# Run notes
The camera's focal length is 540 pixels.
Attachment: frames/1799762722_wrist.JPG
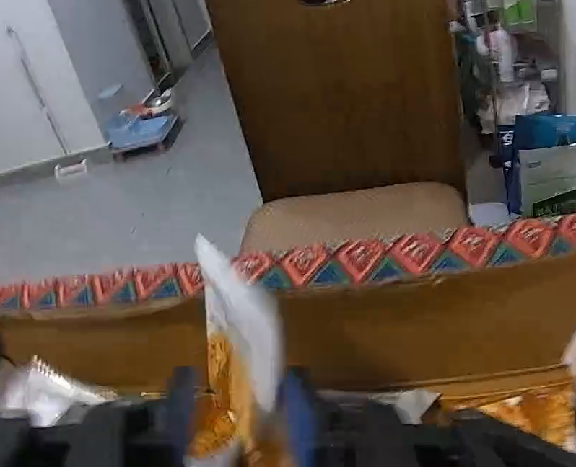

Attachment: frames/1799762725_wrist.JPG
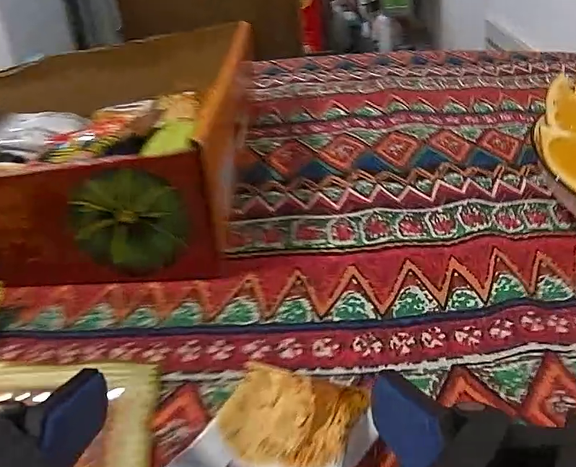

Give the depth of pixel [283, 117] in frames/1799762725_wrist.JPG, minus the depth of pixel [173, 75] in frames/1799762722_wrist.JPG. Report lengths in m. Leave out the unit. -3.20
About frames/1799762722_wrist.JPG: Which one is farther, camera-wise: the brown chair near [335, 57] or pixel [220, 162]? pixel [220, 162]
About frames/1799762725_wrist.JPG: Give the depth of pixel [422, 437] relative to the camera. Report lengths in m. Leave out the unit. 0.10
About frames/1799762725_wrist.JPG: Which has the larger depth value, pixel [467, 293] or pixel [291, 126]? pixel [291, 126]
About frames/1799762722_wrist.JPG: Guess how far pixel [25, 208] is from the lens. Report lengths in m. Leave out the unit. 2.43
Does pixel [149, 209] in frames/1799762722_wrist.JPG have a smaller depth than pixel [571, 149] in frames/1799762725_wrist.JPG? nope
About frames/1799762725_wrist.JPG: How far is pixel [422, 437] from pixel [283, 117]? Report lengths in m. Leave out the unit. 0.33
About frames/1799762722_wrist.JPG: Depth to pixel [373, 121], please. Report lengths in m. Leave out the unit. 0.87
